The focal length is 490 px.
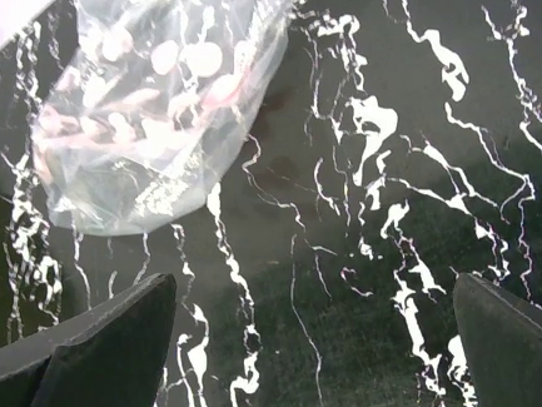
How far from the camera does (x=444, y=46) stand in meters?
0.283

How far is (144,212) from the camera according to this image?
29.7 cm

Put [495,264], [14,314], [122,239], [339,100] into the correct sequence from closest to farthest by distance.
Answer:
1. [495,264]
2. [339,100]
3. [122,239]
4. [14,314]

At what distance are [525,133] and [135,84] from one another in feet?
0.882

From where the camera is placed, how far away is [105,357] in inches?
4.12

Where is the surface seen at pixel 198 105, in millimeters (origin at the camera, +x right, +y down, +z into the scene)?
(-49, -67, 349)

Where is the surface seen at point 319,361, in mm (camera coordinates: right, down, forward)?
(28, 89, 271)

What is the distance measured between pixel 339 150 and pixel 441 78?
0.073 meters

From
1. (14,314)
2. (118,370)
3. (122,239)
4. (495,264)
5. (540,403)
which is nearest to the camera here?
(540,403)

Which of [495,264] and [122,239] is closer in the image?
[495,264]

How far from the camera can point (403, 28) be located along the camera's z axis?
0.998ft

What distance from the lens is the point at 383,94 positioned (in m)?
0.298

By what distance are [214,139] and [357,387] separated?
0.161m

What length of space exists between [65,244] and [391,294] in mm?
300

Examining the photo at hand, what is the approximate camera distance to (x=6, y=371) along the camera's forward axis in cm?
8.1

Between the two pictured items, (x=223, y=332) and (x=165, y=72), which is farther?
(x=165, y=72)

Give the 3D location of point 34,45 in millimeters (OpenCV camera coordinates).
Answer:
(-262, -175, 577)

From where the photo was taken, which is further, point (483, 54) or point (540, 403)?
point (483, 54)

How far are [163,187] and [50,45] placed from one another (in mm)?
362

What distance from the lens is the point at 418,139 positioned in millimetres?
276

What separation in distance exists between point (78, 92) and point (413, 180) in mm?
272

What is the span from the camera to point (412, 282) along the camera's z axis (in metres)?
0.254

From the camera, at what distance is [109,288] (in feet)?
1.277
